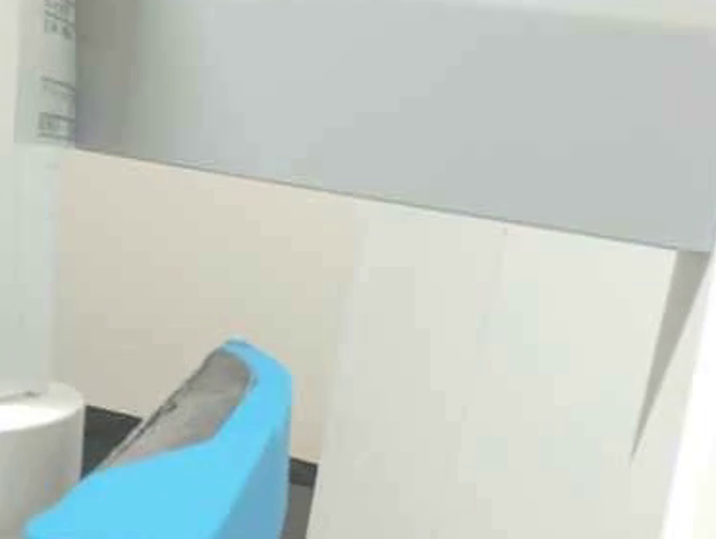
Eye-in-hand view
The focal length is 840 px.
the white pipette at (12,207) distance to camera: 136 millimetres.
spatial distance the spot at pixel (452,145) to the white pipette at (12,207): 78 millimetres.
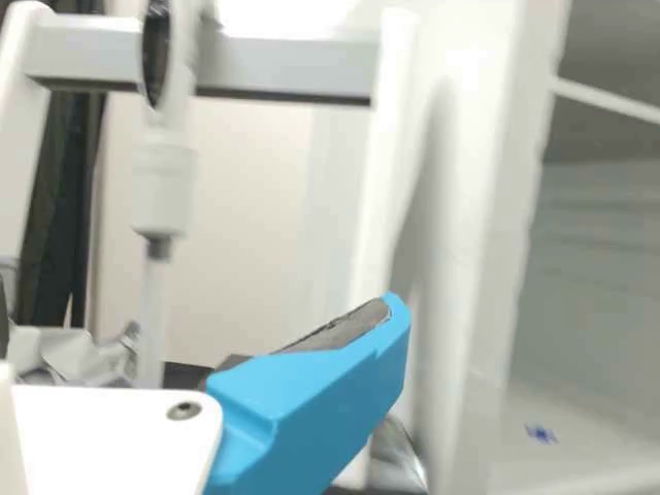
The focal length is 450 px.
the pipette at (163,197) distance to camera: 265 millimetres.
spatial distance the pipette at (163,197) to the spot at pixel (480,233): 187 millimetres.
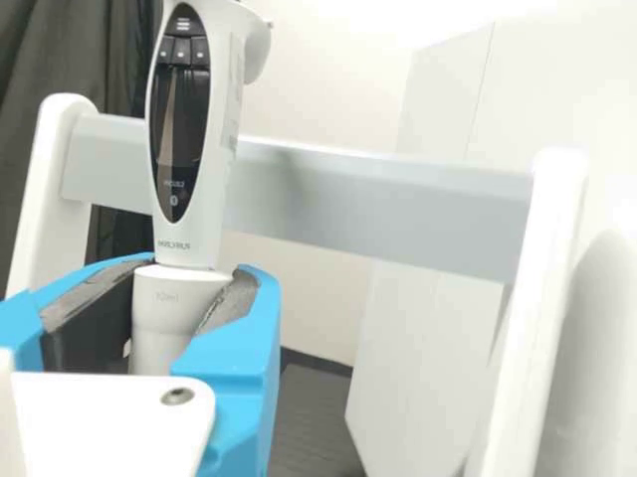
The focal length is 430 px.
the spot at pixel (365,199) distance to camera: 207 millimetres.
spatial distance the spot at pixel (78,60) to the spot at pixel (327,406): 894 millimetres.
